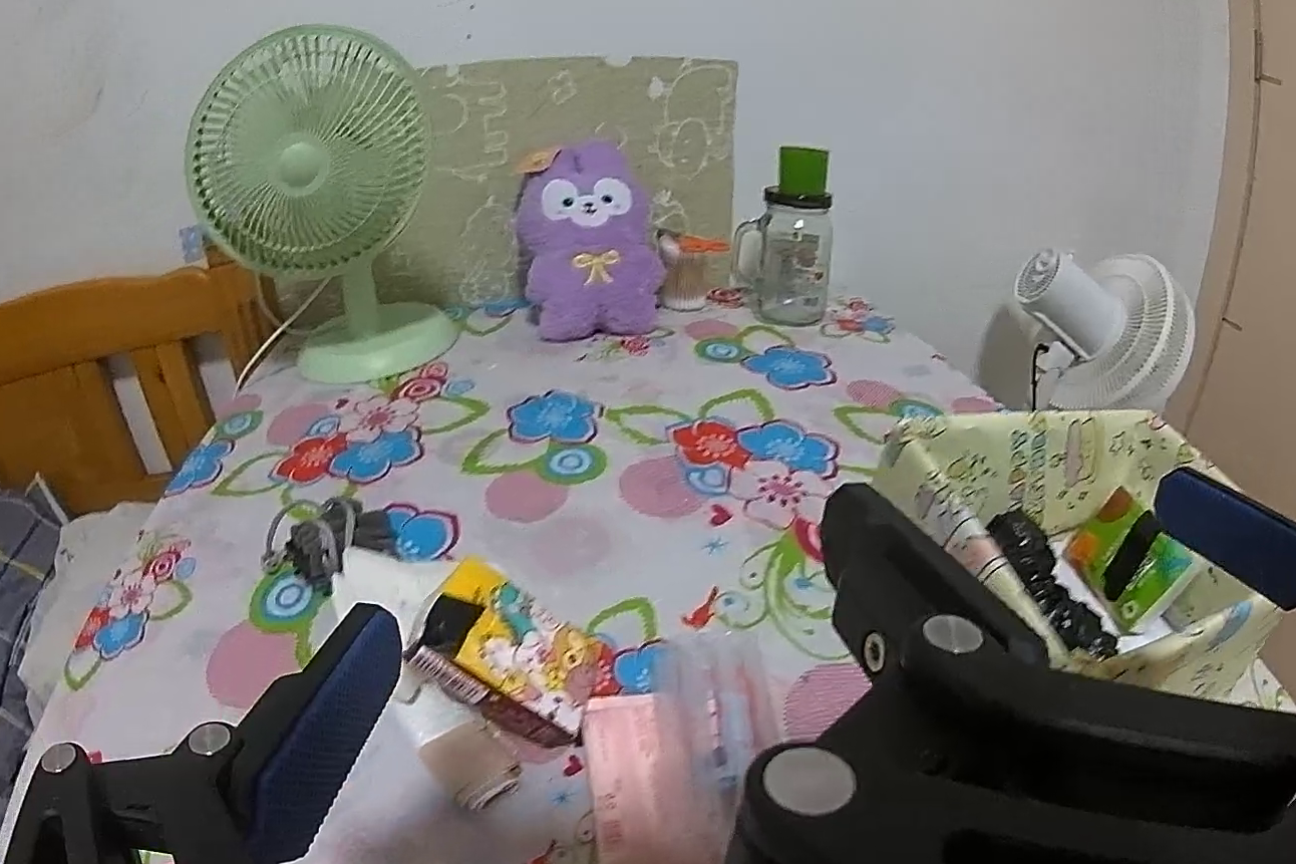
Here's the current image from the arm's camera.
If something moved straight from the lens to each object at the same pace, which trip, to the yellow cartoon tissue pack located at [486, 646] or the purple plush located at [586, 207], would be quicker?
Answer:
the yellow cartoon tissue pack
If the purple plush located at [586, 207] and the green lid located at [802, 167] traded places in a tray, with the purple plush located at [586, 207] moving to where the green lid located at [802, 167] is, which way in the image would the purple plush located at [586, 207] move, left or right?
Answer:
right
Suppose a laser rangefinder on the camera measures both. Which reflection returns later, the yellow cartoon tissue pack located at [486, 646] or the green lid located at [802, 167]?
Answer:
the green lid
Does nudging the purple plush located at [586, 207] on its left side, as the camera sees it, move it closer or farther, relative to the green lid located at [802, 167]?
Answer:
closer
If the picture were flipped upside down, would the yellow cartoon tissue pack located at [486, 646] be below the purple plush located at [586, 207]?
Answer:
no
